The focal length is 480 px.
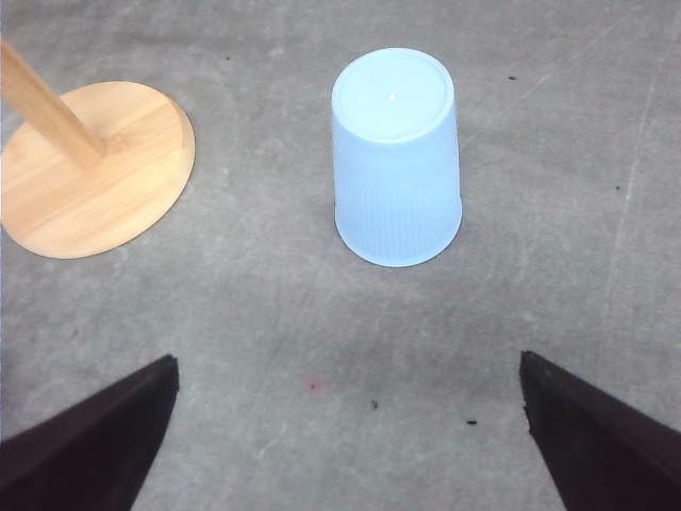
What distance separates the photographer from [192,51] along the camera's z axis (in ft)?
1.332

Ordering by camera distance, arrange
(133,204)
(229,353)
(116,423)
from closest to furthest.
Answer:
(116,423) < (229,353) < (133,204)

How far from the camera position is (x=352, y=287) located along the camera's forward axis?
302 mm

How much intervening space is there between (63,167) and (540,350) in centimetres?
34.5

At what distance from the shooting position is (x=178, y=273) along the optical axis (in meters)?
0.319

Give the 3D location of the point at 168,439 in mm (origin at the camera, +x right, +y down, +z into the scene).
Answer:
(-103, 105, 274)

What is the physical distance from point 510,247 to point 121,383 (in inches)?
10.09

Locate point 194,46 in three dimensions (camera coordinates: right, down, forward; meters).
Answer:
(-0.131, -0.176, 0.409)

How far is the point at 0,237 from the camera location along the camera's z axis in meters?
0.347

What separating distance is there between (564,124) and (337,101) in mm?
191

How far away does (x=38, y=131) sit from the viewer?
12.43 inches

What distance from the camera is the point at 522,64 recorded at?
1.189ft

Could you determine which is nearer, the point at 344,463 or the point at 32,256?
the point at 344,463

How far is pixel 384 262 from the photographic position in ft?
0.992

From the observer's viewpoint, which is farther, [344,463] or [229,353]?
[229,353]

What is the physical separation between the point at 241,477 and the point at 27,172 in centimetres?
27.0

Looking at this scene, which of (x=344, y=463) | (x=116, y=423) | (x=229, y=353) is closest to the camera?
(x=116, y=423)

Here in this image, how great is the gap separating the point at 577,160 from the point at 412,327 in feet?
0.526

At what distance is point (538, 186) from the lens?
1.041ft

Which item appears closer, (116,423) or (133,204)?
(116,423)

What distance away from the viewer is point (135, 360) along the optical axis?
297mm

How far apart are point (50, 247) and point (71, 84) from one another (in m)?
0.159

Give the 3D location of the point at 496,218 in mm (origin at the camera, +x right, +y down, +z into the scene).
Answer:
(95, -23, 311)
